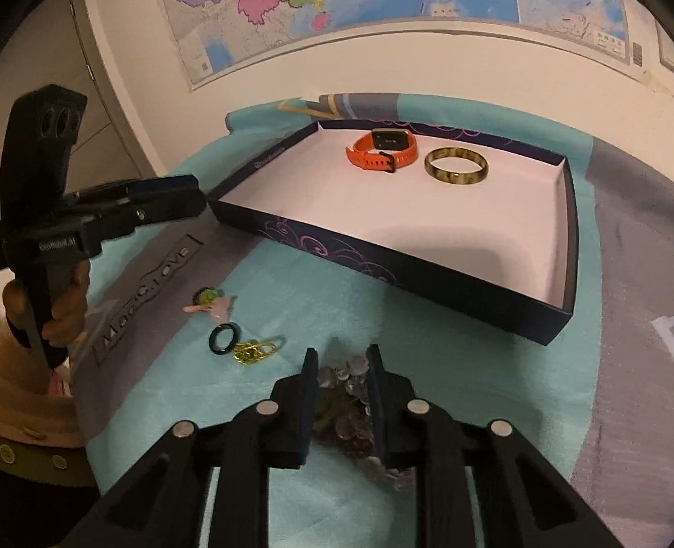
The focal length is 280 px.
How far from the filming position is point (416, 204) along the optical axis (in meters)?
0.21

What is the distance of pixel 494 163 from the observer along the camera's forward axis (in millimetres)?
221

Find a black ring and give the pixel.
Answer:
[225, 338]

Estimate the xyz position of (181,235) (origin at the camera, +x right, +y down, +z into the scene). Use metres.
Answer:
(-0.172, -0.044, 0.268)

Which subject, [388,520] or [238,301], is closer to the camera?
[388,520]

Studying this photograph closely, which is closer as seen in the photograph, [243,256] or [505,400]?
[505,400]

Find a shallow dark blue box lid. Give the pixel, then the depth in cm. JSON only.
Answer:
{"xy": [383, 270], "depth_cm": 15.5}

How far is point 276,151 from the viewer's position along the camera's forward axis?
0.29m

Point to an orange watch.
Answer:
[383, 150]

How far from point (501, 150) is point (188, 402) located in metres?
0.33

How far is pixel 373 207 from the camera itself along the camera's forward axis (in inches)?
8.41

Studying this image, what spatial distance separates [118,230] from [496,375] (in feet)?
0.67

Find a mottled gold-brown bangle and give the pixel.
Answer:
(456, 166)

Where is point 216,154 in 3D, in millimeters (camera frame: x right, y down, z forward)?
(-218, -219, 433)

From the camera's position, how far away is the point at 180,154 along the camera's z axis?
93.4 centimetres

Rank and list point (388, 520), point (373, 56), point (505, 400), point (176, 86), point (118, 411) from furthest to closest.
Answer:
point (176, 86) > point (373, 56) > point (118, 411) > point (505, 400) > point (388, 520)

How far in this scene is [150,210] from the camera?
0.405 feet

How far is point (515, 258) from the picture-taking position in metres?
0.15

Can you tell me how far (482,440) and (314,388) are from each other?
58mm

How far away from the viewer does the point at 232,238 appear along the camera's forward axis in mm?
237

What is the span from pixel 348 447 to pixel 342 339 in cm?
5.9
